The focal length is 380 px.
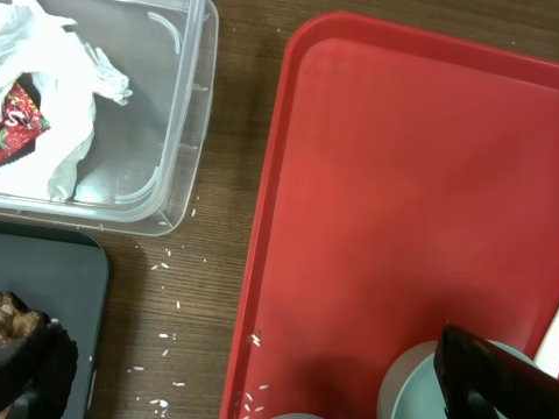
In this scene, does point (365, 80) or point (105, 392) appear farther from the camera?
point (365, 80)

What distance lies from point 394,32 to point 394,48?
1.3cm

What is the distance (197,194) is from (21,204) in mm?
121

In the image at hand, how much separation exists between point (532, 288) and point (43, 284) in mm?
371

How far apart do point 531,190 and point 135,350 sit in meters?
0.336

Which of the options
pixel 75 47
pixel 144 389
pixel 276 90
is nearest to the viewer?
pixel 75 47

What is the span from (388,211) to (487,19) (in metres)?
0.196

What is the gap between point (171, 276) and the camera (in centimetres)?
26.9

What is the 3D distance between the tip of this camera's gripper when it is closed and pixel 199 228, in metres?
0.189

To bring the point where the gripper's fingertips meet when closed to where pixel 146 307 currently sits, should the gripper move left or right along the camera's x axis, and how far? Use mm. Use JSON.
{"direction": "left", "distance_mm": 88}

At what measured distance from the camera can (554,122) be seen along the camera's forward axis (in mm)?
334

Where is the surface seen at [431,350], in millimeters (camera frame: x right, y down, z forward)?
(105, 99, 269)

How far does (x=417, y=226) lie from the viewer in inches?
11.93

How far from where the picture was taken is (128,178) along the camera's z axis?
10.52 inches

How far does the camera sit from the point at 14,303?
0.792 ft

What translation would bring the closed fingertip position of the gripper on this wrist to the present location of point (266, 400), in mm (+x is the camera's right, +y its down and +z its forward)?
(-3, 102, 173)

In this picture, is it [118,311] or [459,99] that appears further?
[459,99]

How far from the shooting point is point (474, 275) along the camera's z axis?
0.306m

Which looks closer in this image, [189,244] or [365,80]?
[189,244]

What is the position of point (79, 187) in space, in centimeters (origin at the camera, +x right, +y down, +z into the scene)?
(-14.2, -1.5, 26.0)

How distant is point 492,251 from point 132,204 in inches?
11.07

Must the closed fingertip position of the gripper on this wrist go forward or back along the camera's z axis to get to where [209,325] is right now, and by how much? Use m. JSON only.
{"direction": "forward", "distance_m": 0.175}

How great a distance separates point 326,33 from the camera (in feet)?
0.988

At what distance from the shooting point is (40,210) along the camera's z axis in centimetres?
25.2

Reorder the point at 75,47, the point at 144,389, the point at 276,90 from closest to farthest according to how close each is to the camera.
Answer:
the point at 75,47 < the point at 144,389 < the point at 276,90

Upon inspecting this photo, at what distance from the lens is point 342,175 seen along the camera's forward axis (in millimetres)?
297

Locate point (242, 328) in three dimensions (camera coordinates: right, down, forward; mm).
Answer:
(-26, 82, 260)
